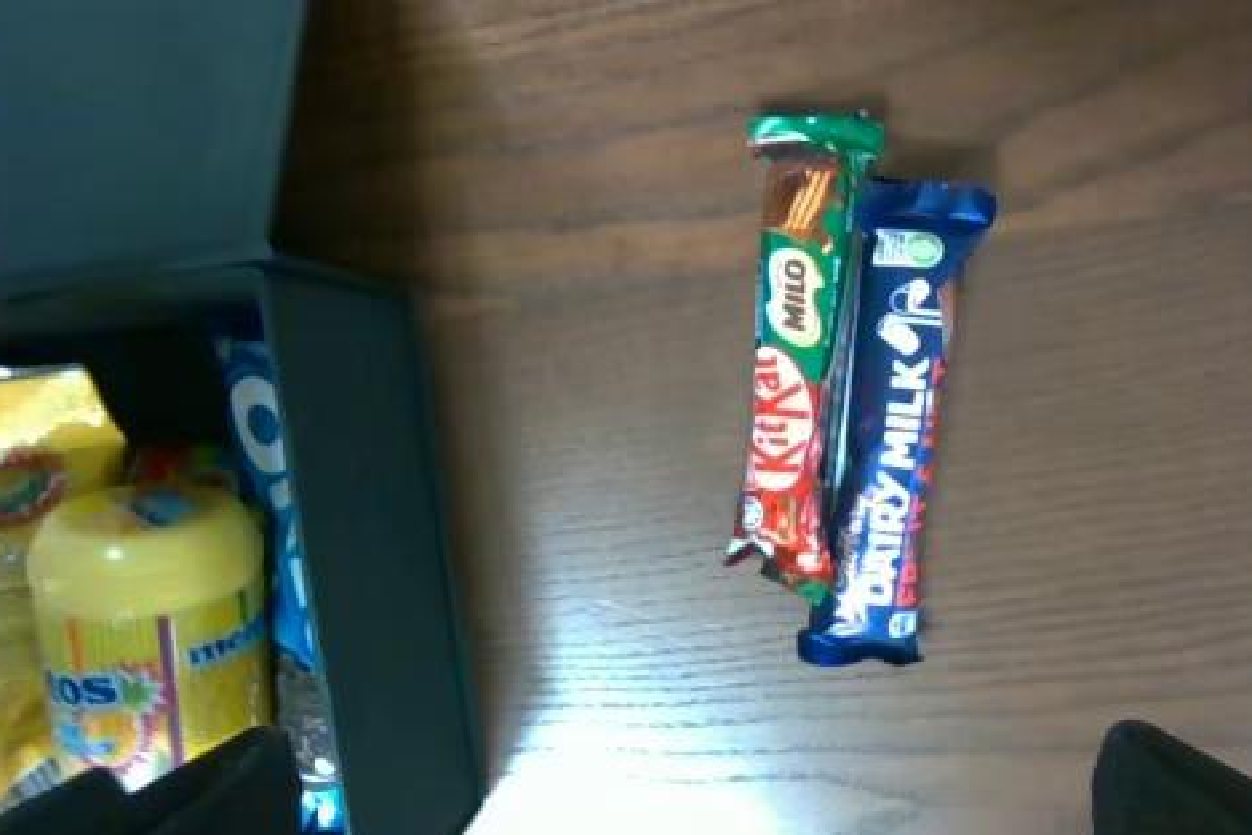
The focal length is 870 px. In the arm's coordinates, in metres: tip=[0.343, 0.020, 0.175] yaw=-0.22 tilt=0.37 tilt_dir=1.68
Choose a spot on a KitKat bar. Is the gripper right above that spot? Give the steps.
KitKat bar: at (818, 148)
Where the gripper would land: (754, 551)
Error right in the picture ≈ 0.016 m
Error up in the picture ≈ 0.116 m
Picture right, in the arm's axes = (cos(yaw), sin(yaw)) = (cos(-0.22), sin(-0.22)) = (0.976, -0.218)
Picture up, in the arm's axes = (-sin(yaw), cos(yaw)) = (0.218, 0.976)
Move = error right · picture right + error up · picture up = 0.016 · (0.976, -0.218) + 0.116 · (0.218, 0.976) = (0.041, 0.110) m
Target = tip + move = (0.343, 0.020) + (0.041, 0.110) = (0.384, 0.130) m
Length of the move = √(0.041² + 0.110²) = 0.117 m
Lined up (within 0.02 m)? 0.117 ≥ 0.02, so no
